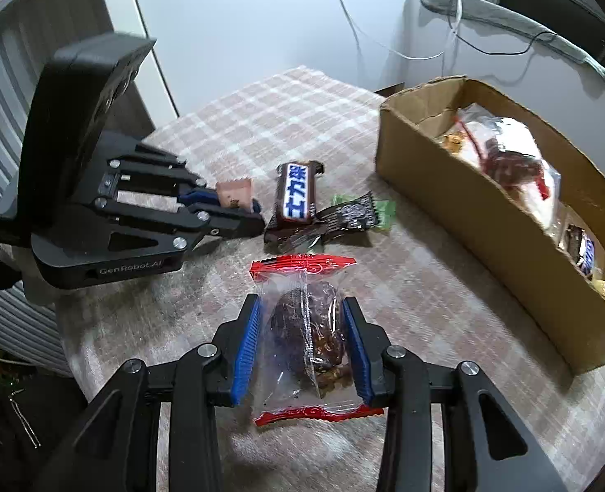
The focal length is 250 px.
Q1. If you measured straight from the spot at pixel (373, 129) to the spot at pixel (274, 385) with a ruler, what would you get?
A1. about 24.3 cm

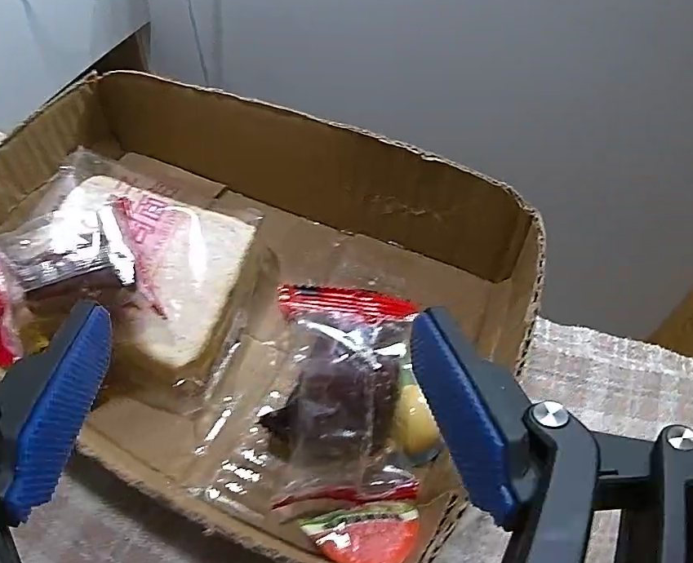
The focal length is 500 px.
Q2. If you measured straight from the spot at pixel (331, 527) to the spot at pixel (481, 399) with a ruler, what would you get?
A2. about 9.9 cm

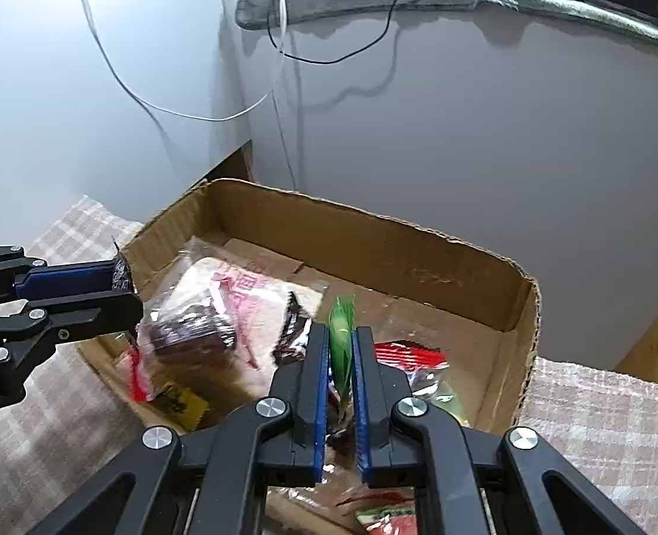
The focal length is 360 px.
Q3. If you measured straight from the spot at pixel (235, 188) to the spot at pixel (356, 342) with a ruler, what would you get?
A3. about 20.5 cm

